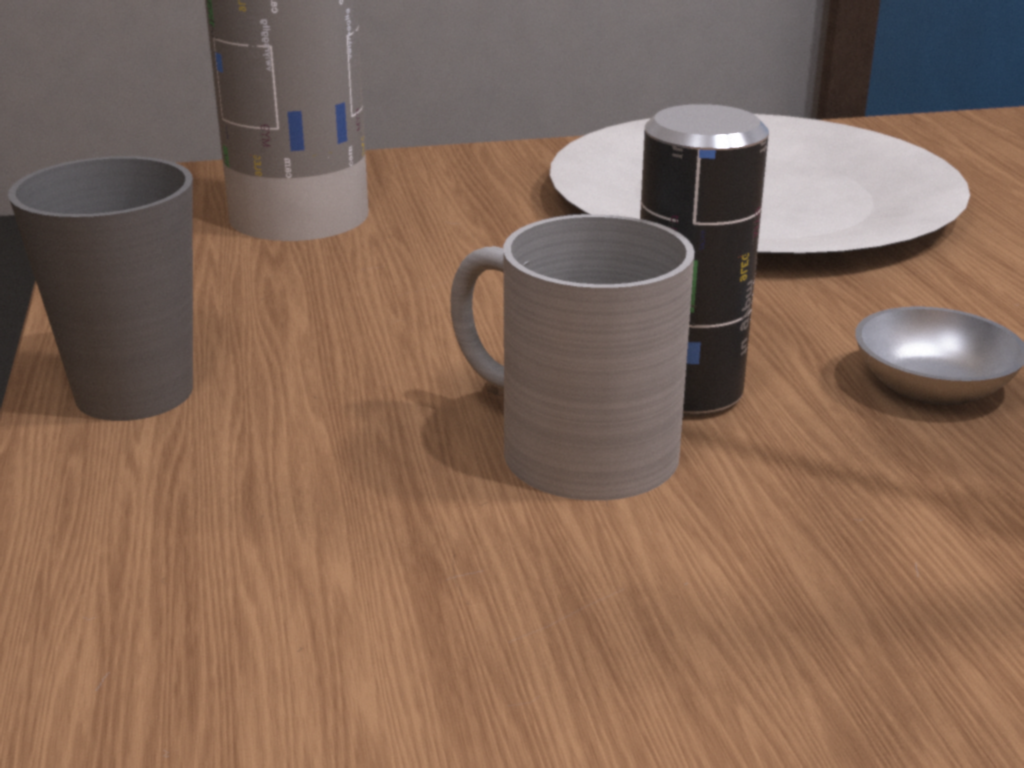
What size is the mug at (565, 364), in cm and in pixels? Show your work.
True size ≈ 12.0 cm
Edge pixels: (556, 495), (576, 215)
Size in the image = √((576 − 556)² + (495 − 215)²) = 281 px
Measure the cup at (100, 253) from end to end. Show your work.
True size ≈ 12.1 cm
Edge pixels: (100, 157), (100, 418)
Size in the image = 418 − 157 = 261 px
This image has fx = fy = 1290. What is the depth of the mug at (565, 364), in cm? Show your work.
Depth = focal length × true size / size in the image = 1290 × 12.0 / 281 = 55.1 cm
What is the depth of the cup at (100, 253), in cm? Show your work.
Depth = focal length × true size / size in the image = 1290 × 12.1 / 261 = 59.8 cm
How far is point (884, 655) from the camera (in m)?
0.45
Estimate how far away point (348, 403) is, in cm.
61.0
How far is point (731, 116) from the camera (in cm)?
55.9
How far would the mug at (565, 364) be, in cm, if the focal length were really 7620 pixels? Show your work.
Depth = focal length × true size / size in the image = 7620 × 12.0 / 281 = 325.4 cm
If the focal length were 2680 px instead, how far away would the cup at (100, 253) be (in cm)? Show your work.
Depth = focal length × true size / size in the image = 2680 × 12.1 / 261 = 124.2 cm
